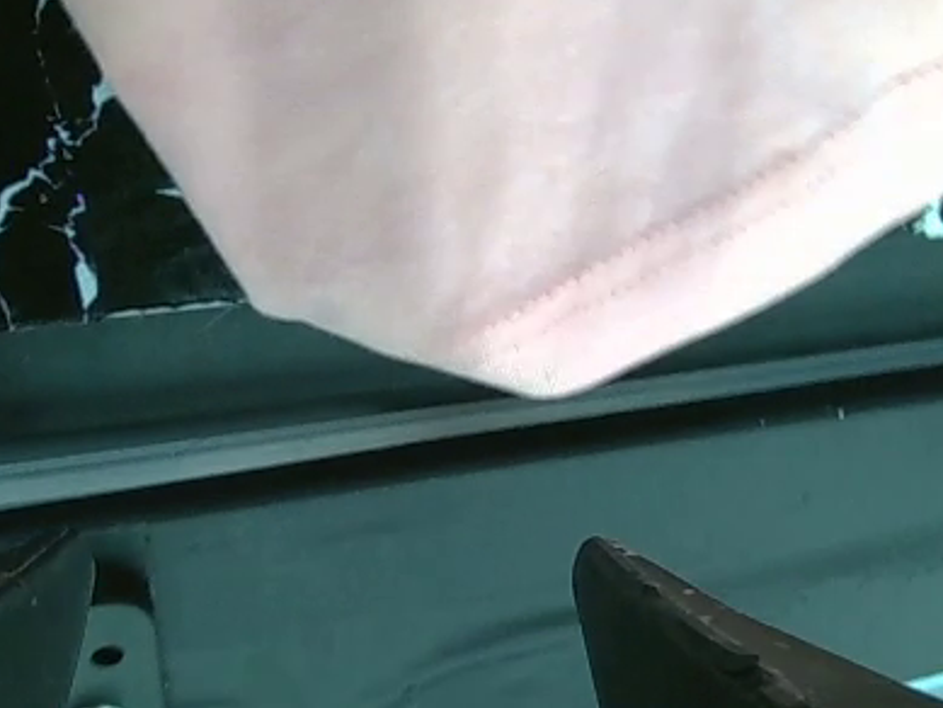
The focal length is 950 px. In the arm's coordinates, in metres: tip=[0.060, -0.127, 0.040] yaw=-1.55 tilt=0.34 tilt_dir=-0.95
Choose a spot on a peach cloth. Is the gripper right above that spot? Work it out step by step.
Peach cloth: pixel (510, 117)
Going straight down, the gripper lands at: (283, 439)
Gap right in the picture ≈ 0.036 m
Gap up in the picture ≈ 0.057 m
Picture right, in the arm's axes = (cos(yaw), sin(yaw)) = (cos(-1.55), sin(-1.55)) = (0.021, -1.000)
Picture up, in the arm's axes = (-sin(yaw), cos(yaw)) = (1.000, 0.021)
Move = gap right × picture right + gap up × picture up = 0.036 × (0.021, -1.000) + 0.057 × (1.000, 0.021) = (0.058, -0.035) m
New position = tip + move = (0.060, -0.127) + (0.058, -0.035) = (0.118, -0.162) m
Distance to move = √(0.058² + (-0.035)²) = 0.068 m
Lined up (within 0.02 m)? 0.068 ≥ 0.02, so no
